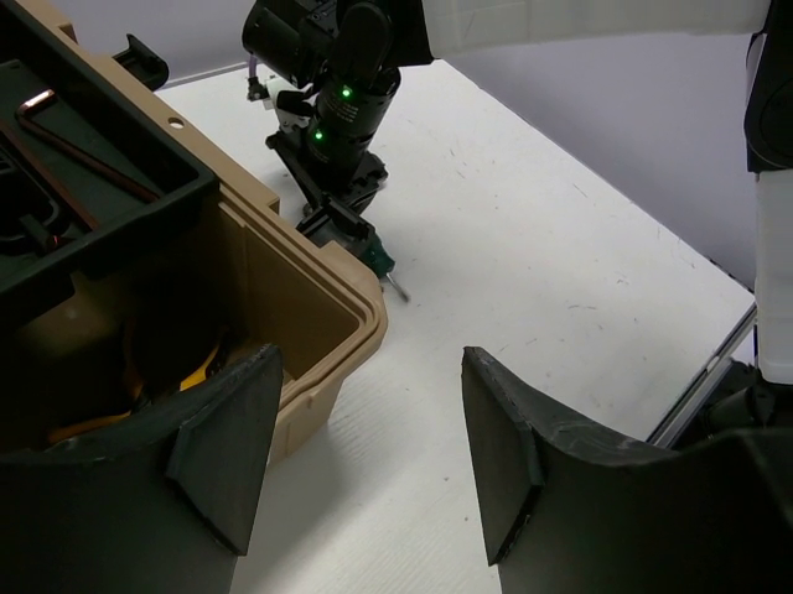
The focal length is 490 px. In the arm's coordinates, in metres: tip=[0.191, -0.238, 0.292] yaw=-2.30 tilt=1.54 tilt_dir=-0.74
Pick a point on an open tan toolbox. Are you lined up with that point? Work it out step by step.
Open tan toolbox: at (335, 291)
Spot straight below the gripper: (302, 541)
Offset right in the picture ~ -0.004 m
Offset up in the picture ~ 0.109 m
Picture right, in the arm's axes = (cos(yaw), sin(yaw)) = (cos(-2.30), sin(-2.30)) = (-0.666, -0.746)
Picture up, in the arm's axes = (-sin(yaw), cos(yaw)) = (0.746, -0.666)
Move = offset right * picture right + offset up * picture up = -0.004 * (-0.666, -0.746) + 0.109 * (0.746, -0.666) = (0.084, -0.070) m
Target = tip + move = (0.191, -0.238) + (0.084, -0.070) = (0.275, -0.308) m
Length of the move = sqrt(0.084**2 + (-0.070)**2) = 0.109 m
Lined up (within 0.02 m)? 0.109 >= 0.02, so no
